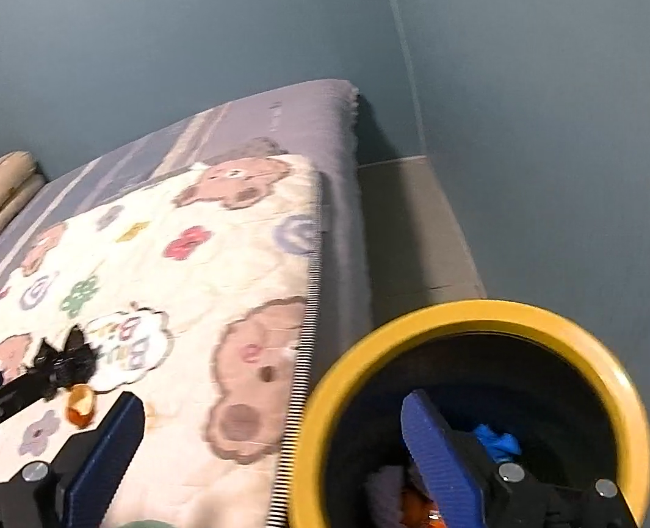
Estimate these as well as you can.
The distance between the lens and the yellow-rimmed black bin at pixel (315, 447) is 25 centimeters.
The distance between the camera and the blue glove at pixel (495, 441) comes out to 37 centimeters.
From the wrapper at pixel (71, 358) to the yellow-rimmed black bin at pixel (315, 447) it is 37 centimeters.
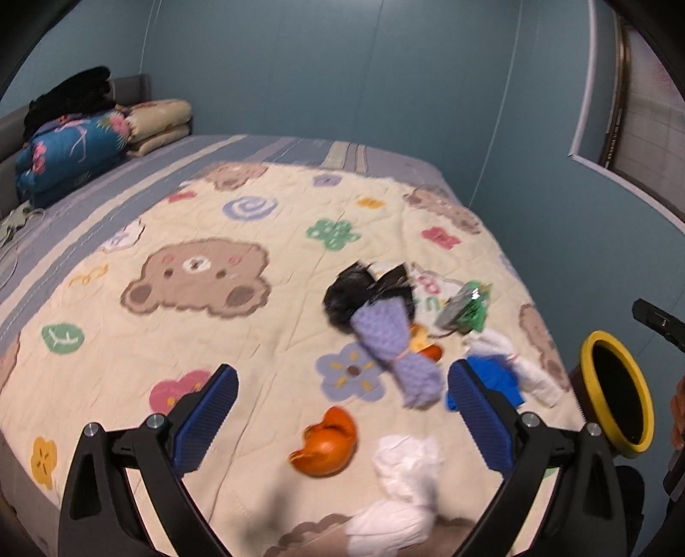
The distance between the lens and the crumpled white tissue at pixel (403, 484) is 17 centimeters.
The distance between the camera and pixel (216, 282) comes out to 34 centimeters.
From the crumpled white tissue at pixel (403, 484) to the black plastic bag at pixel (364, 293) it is 21 centimeters.
